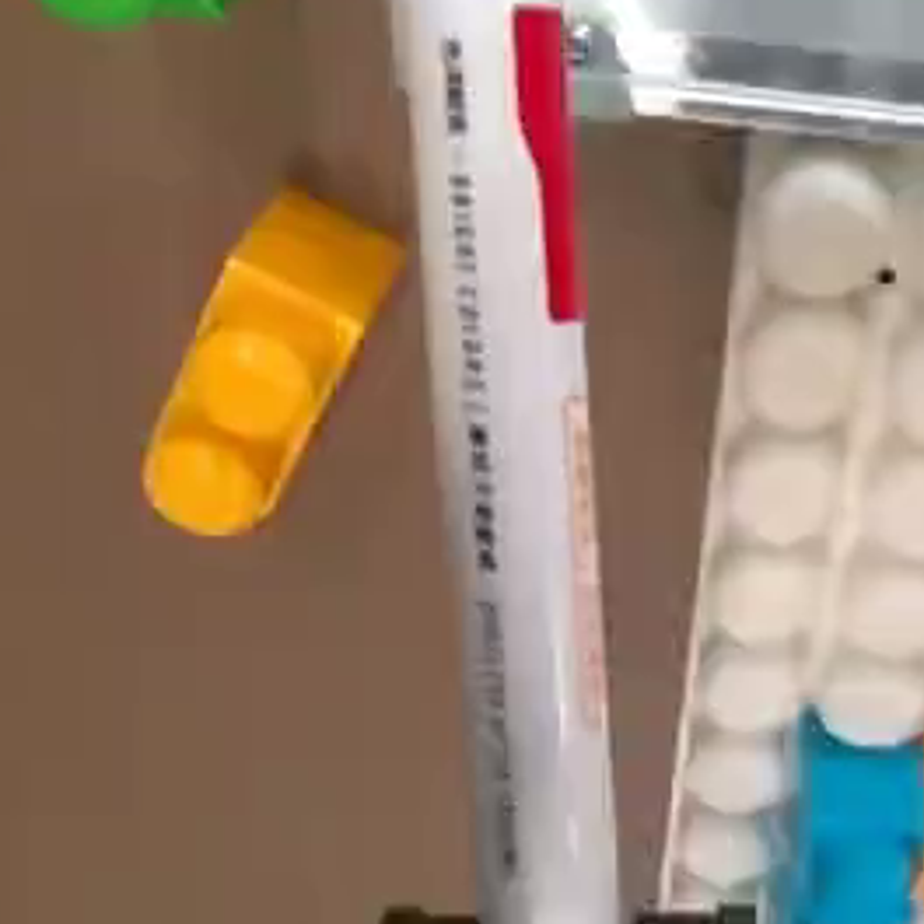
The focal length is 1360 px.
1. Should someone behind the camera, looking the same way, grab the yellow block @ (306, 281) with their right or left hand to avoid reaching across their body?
left
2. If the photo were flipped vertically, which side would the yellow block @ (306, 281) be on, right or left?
left
